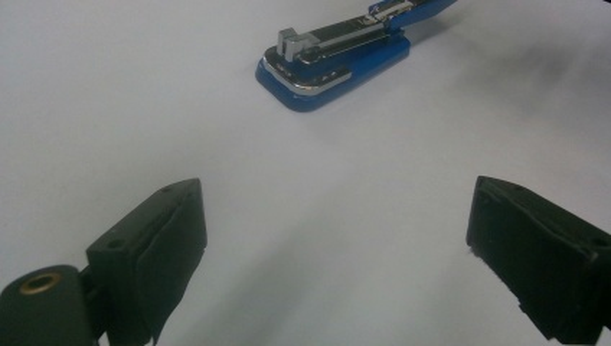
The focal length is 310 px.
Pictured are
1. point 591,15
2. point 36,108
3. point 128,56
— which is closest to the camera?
point 36,108

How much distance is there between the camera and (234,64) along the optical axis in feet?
0.77

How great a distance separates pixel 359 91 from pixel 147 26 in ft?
0.58

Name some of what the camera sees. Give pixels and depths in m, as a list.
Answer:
- stapler (332, 61): 0.222 m

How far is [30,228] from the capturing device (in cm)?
14.5

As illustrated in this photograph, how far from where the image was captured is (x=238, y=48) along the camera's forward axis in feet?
0.81

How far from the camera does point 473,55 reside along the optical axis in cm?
29.0

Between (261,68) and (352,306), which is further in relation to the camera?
(261,68)

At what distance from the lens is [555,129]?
241mm

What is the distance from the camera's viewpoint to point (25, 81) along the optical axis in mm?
198

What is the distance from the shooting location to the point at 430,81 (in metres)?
0.26

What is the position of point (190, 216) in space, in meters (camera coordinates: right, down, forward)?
(-0.031, 0.012, 0.085)

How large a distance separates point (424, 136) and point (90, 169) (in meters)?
0.21

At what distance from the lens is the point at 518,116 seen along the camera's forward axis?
24.5 centimetres

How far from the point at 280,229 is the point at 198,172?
0.06 meters

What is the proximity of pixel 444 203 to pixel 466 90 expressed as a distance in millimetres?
123

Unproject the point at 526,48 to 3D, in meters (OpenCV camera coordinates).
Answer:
(0.221, -0.125, 0.311)

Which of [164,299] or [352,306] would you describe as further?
[352,306]
